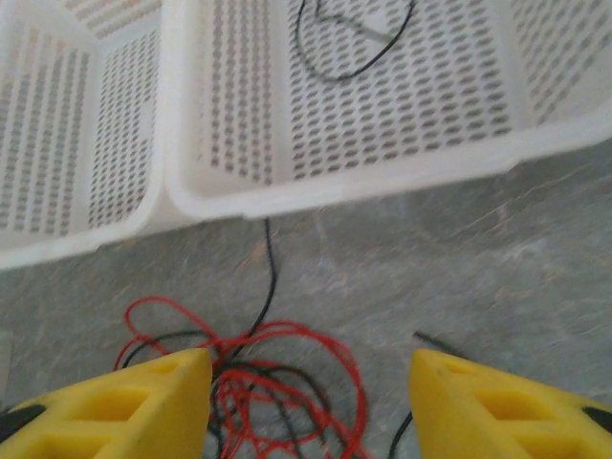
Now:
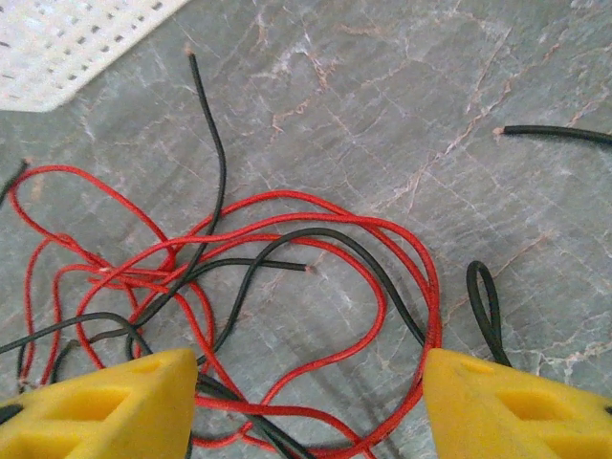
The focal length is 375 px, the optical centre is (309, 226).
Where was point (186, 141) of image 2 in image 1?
[414, 275]
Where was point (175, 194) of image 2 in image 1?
[394, 312]
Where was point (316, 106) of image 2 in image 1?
[538, 298]
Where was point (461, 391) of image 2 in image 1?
on the gripper
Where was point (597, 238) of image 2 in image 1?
out of view
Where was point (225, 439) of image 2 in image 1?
out of view
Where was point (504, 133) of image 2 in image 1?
out of view
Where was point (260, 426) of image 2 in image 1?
out of view
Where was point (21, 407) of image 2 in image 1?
on the gripper
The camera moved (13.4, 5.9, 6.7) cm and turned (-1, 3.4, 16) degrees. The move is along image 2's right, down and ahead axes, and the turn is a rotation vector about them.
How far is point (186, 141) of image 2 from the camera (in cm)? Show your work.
Match in image 1: (414, 275)
Lens distortion: small
With the camera's turn undone = (414, 275) rotated by (1, -3.4, -16) degrees = (399, 240)
Disparity in x = 399 - 186 = 213 px
Pixels from centre = 399 - 309 = 90 px
Depth = (focal length · move right - pixels from centre · move ahead) / disparity = (375 · 13.4 - 90 · 6.7) / 213 = (5025 - 603) / 213 = 4422 / 213 = 20.8 cm
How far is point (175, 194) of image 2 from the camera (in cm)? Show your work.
Match in image 1: (394, 312)
Lens distortion: small
With the camera's turn undone = (394, 312) rotated by (1, -3.4, -16) degrees = (390, 281)
Disparity in x = 390 - 175 = 215 px
Pixels from centre = 390 - 309 = 81 px
Depth = (focal length · move right - pixels from centre · move ahead) / disparity = (375 · 13.4 - 81 · 6.7) / 215 = (5025 - 542.7) / 215 = 4482.3 / 215 = 20.8 cm
